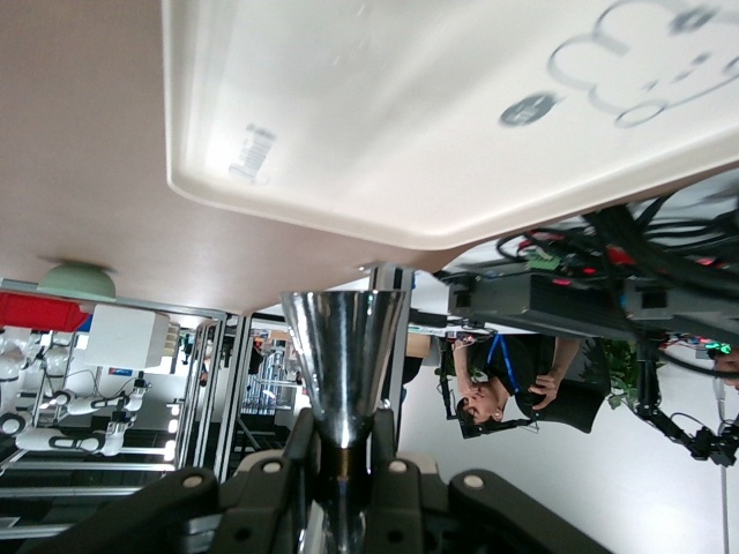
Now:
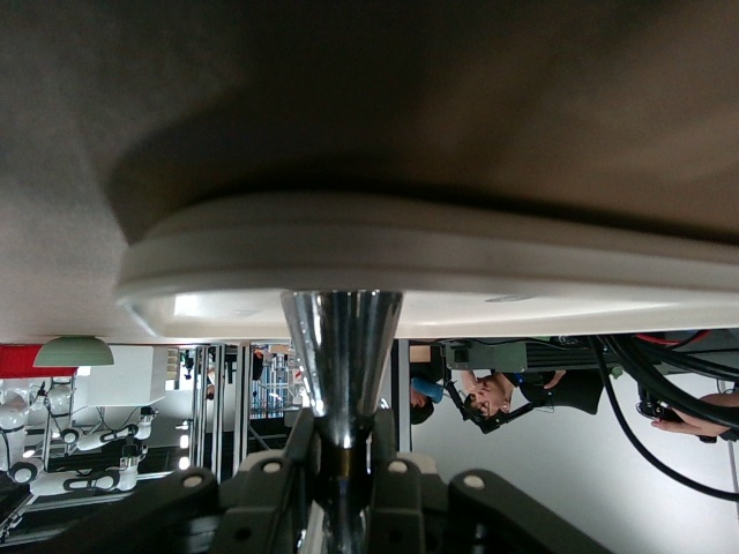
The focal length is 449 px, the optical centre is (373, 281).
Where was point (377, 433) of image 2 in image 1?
on the gripper
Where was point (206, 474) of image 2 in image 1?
on the gripper
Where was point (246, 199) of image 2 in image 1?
out of view
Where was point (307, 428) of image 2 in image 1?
on the gripper
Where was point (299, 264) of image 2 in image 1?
out of view
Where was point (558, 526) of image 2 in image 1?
on the gripper
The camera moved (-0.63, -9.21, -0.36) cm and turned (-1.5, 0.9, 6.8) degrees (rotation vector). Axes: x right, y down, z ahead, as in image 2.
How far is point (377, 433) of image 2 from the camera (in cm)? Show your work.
Match in image 1: it moves with the camera, so can't triangulate
Depth ≈ 13.9 cm
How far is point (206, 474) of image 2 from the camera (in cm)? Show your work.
Match in image 1: it moves with the camera, so can't triangulate
Depth ≈ 11.4 cm
